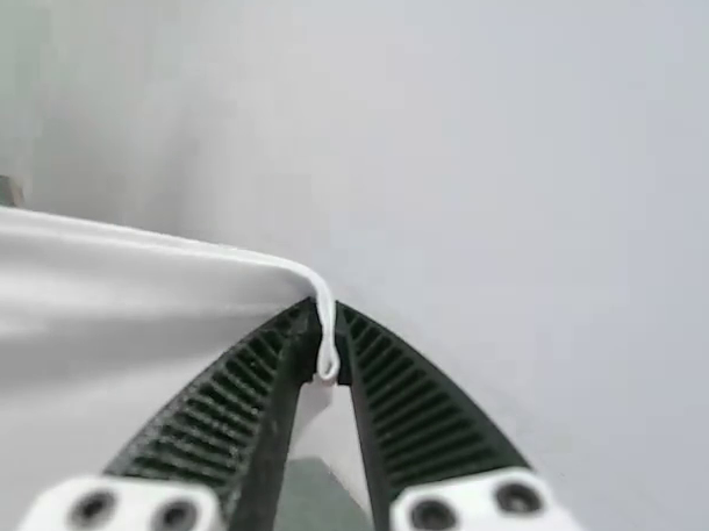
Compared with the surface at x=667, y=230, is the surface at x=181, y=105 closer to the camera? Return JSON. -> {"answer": false}
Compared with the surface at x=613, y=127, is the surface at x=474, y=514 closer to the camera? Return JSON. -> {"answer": true}
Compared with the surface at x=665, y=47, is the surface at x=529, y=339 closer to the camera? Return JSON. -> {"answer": false}
